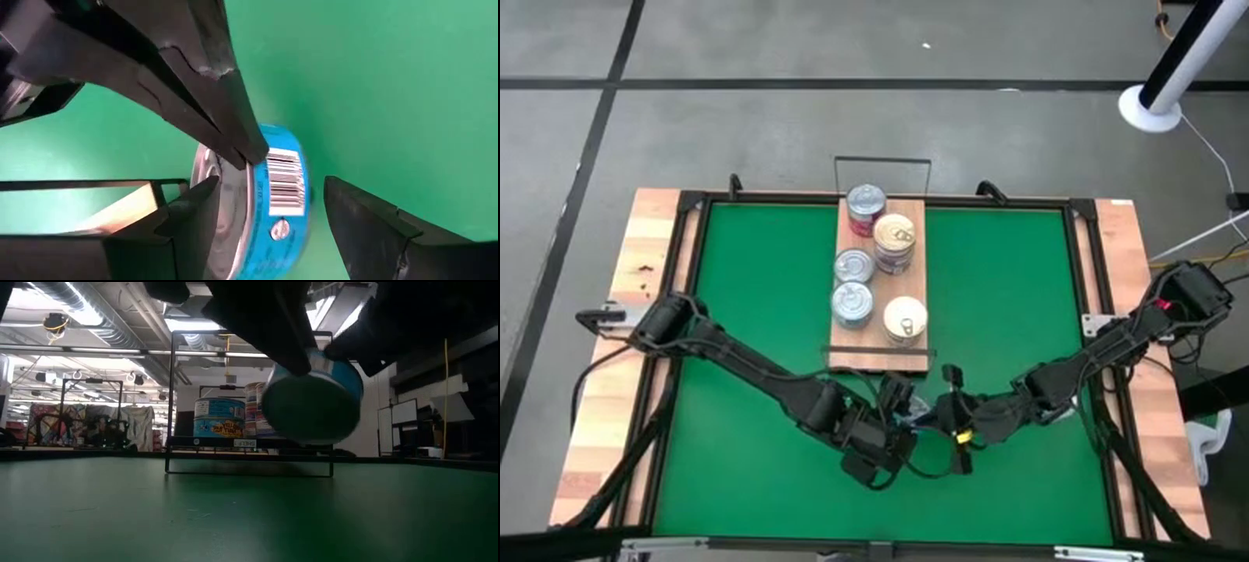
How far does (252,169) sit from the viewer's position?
105 millimetres

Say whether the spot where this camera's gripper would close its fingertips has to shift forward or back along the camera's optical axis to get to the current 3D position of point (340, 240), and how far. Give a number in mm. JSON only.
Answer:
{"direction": "back", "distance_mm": 19}

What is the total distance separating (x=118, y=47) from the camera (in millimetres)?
76

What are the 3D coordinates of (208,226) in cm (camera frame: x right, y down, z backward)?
(-1.4, 2.9, -8.6)

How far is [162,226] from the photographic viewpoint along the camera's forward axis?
2.42 inches

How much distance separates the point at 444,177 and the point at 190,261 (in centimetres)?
17.1

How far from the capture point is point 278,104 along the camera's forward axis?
0.21 metres

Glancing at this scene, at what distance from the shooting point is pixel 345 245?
8.7cm

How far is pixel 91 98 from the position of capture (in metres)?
0.32

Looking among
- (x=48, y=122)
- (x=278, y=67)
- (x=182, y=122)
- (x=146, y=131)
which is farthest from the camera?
(x=48, y=122)

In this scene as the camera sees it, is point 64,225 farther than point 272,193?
Yes

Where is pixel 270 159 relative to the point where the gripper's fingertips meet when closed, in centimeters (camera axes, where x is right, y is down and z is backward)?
(-0.2, -1.2, 0.0)

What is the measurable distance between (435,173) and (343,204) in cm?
11.8

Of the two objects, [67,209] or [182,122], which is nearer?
[182,122]

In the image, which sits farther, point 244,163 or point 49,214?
point 49,214

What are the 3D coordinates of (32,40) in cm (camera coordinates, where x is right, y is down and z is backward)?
(-6.6, -3.1, -7.6)

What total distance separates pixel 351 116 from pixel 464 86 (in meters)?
0.07

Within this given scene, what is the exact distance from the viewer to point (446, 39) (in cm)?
16.9

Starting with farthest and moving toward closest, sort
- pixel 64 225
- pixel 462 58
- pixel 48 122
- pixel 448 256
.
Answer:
pixel 48 122 > pixel 64 225 > pixel 462 58 > pixel 448 256

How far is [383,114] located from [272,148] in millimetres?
112

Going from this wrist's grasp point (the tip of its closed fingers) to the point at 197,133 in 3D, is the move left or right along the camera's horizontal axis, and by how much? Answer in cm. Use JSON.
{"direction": "left", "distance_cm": 3.0}

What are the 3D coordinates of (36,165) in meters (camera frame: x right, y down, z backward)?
(-0.307, 0.034, -0.356)

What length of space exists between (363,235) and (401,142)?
12.4 centimetres

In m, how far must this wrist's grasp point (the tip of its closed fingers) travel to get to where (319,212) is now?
0.10

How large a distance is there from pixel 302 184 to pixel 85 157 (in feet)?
1.01

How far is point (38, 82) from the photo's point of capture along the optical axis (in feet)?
0.28

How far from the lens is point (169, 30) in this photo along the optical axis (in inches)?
2.91
